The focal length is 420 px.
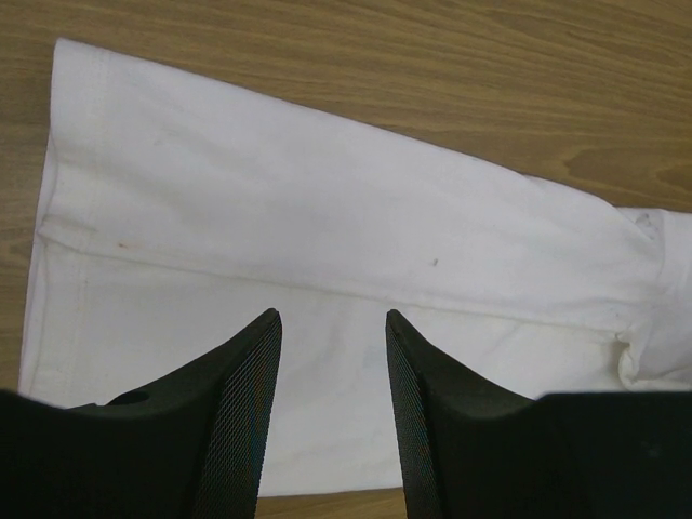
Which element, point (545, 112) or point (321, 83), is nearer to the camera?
point (321, 83)

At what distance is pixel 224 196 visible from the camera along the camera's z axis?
0.240 m

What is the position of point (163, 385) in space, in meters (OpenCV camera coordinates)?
(-0.036, 0.023, 0.081)

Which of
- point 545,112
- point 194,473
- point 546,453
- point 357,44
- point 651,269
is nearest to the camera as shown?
point 546,453

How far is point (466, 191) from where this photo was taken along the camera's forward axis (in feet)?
0.969

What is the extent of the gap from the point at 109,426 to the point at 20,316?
218 millimetres

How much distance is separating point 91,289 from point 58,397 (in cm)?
6.0

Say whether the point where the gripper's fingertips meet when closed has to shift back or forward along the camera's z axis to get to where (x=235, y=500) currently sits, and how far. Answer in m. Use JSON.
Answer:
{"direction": "back", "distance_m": 0.063}

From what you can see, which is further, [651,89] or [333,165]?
[651,89]

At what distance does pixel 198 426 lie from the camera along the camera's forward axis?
6.6 cm

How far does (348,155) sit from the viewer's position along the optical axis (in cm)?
26.3

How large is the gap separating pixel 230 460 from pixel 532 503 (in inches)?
2.50

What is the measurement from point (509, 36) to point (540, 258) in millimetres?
163

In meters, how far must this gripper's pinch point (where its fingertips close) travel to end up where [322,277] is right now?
0.117

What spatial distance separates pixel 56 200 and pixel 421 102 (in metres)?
0.220

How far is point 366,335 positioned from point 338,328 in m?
0.020

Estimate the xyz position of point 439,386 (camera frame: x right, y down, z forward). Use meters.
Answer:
(0.017, 0.023, 0.080)

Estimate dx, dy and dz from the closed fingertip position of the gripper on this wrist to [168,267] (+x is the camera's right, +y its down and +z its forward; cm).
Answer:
(-9.4, -1.7, 8.4)

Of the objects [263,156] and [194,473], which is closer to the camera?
[194,473]

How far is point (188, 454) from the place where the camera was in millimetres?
62

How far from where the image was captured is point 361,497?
0.291 m

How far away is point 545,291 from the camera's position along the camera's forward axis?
328mm

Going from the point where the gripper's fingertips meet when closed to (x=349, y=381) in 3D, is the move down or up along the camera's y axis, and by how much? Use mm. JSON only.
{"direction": "down", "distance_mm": 57}

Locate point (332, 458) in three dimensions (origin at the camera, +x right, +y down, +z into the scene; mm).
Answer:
(-11, 128, 279)

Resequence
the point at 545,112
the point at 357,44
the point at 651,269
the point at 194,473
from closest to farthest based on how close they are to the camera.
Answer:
1. the point at 194,473
2. the point at 357,44
3. the point at 545,112
4. the point at 651,269

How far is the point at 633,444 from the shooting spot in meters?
0.031

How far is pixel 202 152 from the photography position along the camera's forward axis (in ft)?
0.765
